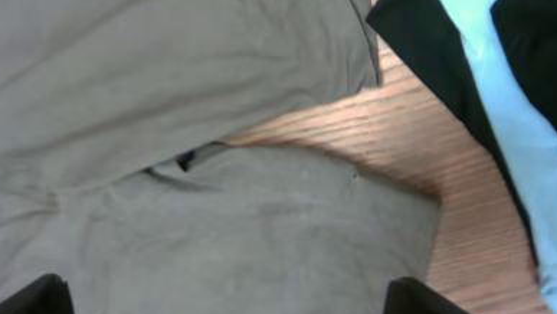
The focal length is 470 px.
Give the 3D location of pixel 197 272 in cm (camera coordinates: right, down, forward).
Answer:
(-6.7, 9.5, 38.5)

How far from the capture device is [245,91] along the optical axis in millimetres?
350

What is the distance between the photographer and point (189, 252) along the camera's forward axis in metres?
0.385

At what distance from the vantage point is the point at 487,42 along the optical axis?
0.948 ft

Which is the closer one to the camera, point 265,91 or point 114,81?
point 265,91

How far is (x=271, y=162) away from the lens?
35.2 centimetres

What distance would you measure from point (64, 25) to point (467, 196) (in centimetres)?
34.6

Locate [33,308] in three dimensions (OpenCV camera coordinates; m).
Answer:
(-0.041, 0.026, 0.076)

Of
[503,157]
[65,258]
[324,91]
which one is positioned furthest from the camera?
[65,258]

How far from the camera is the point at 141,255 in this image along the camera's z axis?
0.398 m

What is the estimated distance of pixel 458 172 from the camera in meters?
0.319

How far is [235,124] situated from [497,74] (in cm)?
17.7

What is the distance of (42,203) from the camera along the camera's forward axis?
419mm

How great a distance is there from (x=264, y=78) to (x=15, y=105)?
24.6cm

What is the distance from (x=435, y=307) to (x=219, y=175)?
0.293 meters

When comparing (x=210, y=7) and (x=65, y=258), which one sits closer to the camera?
(x=210, y=7)

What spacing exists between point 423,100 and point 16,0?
359mm

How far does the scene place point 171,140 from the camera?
372 millimetres

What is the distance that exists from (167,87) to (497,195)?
24.6 cm

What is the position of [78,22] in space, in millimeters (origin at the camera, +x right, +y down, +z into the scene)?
(-173, -116, 381)

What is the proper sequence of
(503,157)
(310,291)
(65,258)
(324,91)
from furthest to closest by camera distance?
(65,258) > (310,291) > (324,91) > (503,157)

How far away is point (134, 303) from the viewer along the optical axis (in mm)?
406

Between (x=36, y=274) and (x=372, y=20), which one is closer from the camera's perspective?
(x=372, y=20)
